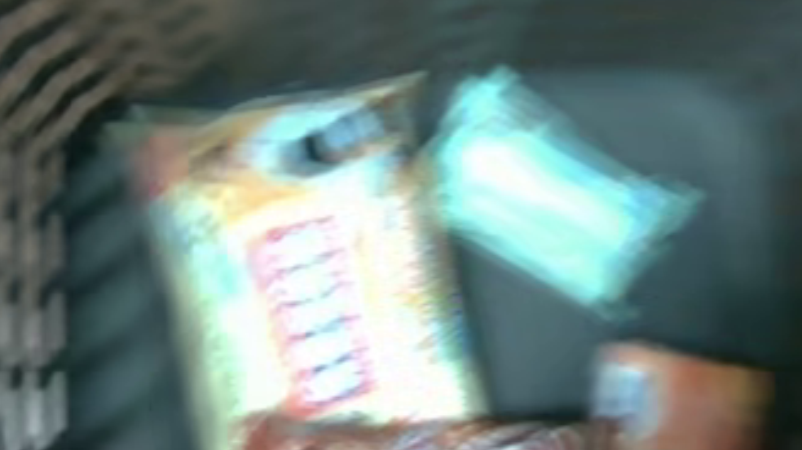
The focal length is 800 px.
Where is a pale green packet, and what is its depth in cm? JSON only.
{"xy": [546, 201], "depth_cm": 39.5}
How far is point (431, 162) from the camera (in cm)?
39.6
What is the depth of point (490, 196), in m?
0.392
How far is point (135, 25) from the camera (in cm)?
32.7
